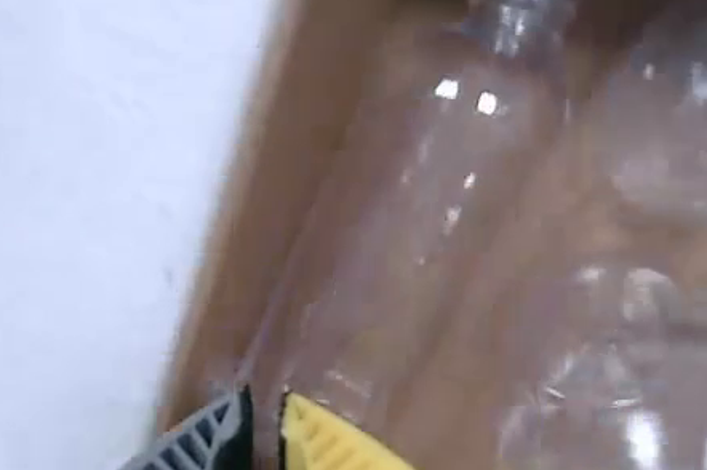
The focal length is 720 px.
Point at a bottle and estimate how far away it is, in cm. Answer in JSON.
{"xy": [461, 123], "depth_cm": 17.6}
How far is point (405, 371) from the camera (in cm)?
18.9
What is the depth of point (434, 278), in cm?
18.4
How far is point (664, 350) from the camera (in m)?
0.17
